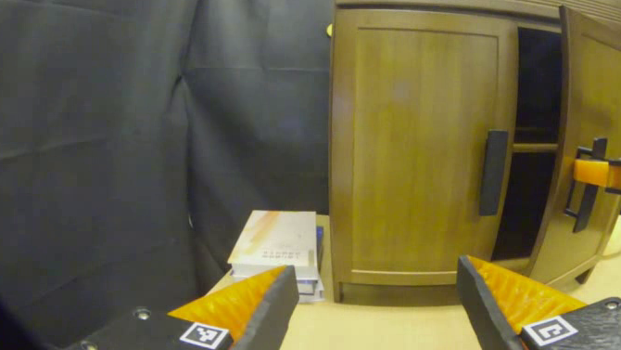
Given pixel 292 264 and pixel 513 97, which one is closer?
pixel 513 97

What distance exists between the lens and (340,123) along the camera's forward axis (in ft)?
1.449

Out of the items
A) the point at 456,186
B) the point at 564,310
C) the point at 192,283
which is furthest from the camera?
the point at 192,283

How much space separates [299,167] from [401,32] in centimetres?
71.2

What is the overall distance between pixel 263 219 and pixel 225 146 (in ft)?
1.252

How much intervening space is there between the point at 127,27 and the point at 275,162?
707 millimetres

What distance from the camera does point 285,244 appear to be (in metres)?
0.644

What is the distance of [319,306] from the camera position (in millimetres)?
596

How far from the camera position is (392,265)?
0.512m

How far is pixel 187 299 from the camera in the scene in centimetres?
91.2

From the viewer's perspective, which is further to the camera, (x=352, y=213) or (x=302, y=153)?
(x=302, y=153)

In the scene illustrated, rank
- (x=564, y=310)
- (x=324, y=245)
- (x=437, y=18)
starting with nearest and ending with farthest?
(x=564, y=310), (x=437, y=18), (x=324, y=245)

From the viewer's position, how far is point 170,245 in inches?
34.47

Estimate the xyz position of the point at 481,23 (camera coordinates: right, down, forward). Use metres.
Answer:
(0.250, -0.252, 0.332)

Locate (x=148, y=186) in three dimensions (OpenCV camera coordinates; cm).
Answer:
(-49.5, 6.0, 80.9)

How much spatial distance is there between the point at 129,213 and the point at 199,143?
390 millimetres

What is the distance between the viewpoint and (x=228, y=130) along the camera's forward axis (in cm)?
99.9

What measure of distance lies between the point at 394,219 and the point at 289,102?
654mm

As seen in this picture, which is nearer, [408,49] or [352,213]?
[408,49]

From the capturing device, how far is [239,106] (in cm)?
98.0

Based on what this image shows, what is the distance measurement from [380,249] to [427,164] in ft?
0.635

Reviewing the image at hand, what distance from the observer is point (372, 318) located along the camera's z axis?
1.797 ft

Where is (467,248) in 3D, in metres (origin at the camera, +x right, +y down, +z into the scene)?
(0.270, 0.162, 0.465)
